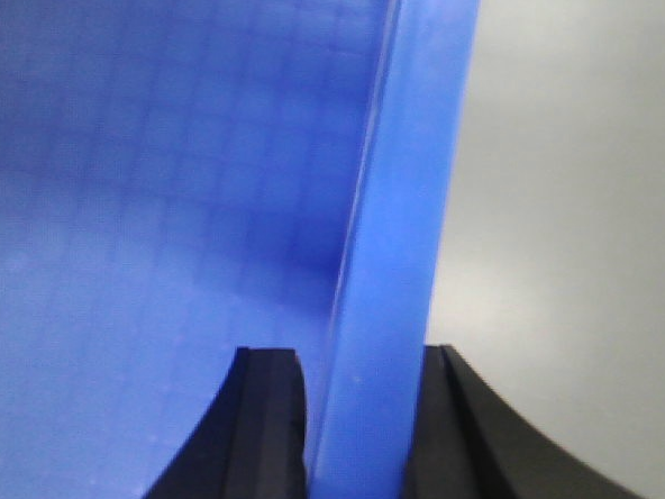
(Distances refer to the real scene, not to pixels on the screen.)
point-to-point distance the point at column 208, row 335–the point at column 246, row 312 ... 0.02 m
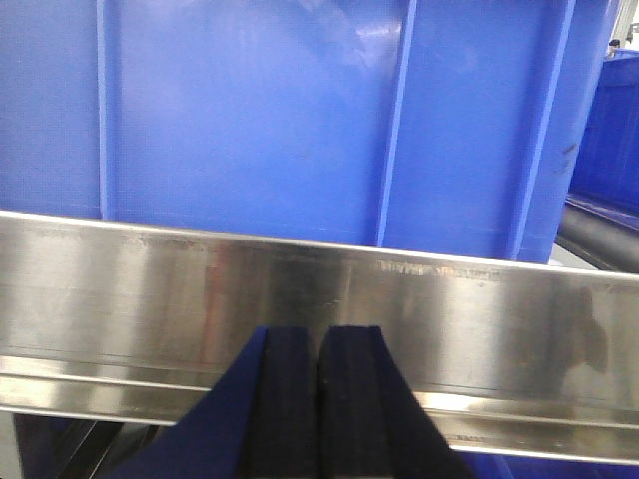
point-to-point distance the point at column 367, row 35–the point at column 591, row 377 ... 0.19 m
